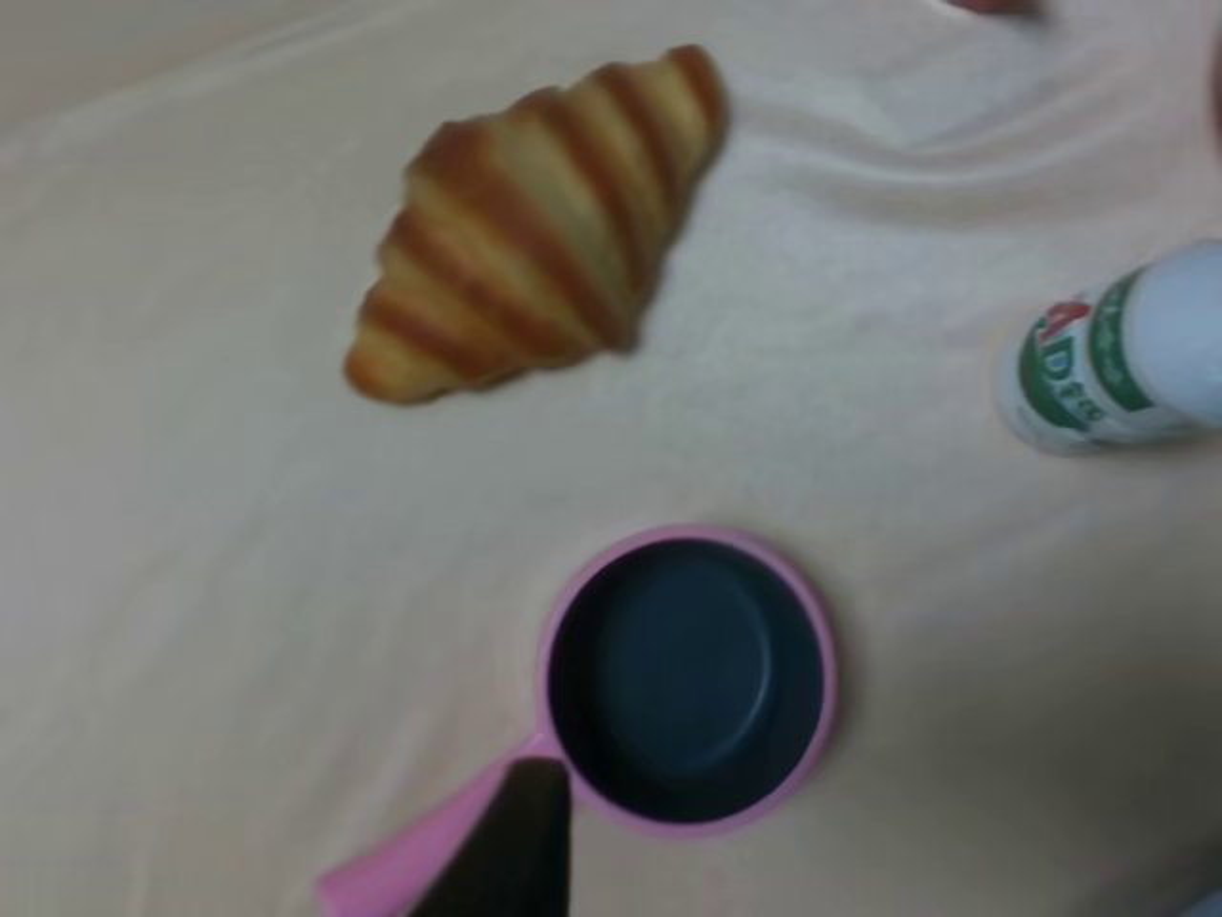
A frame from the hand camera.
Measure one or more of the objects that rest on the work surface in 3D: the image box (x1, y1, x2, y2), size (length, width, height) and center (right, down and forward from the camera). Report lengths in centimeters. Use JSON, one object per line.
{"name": "croissant", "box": [346, 46, 727, 403], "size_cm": [13.9, 7.7, 5.0], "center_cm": [-2.0, -6.8, 35.5]}

